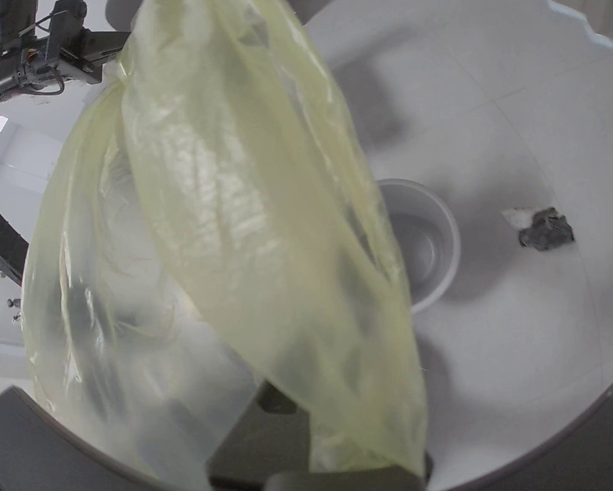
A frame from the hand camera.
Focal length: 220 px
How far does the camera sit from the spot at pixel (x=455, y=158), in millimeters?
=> Close to 489 mm.
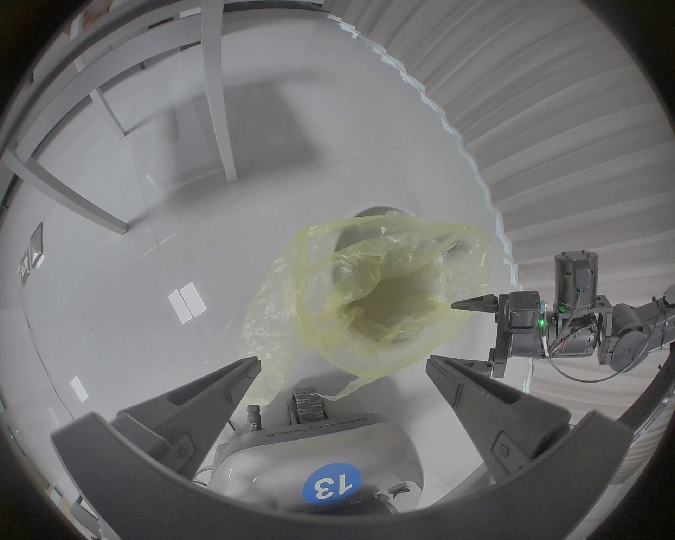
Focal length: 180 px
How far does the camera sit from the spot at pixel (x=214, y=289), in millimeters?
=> Close to 373 mm.
